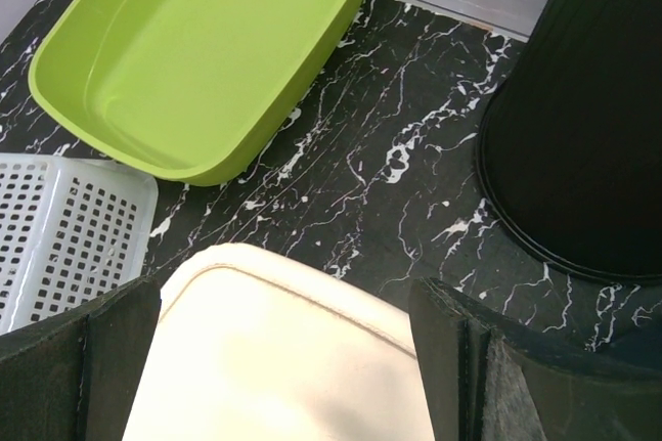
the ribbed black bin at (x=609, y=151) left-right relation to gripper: right
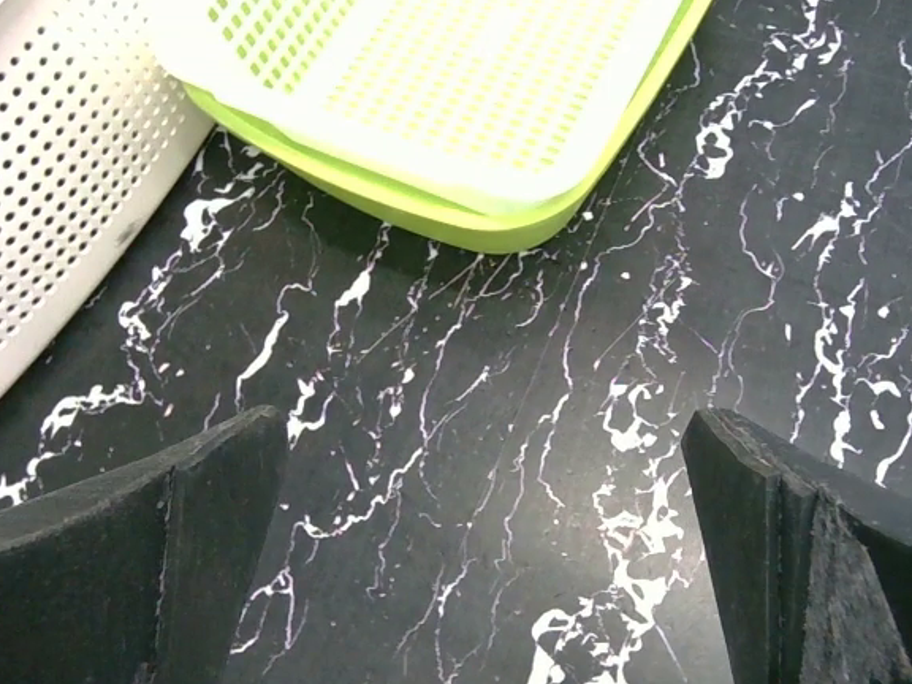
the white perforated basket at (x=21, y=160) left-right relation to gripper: left
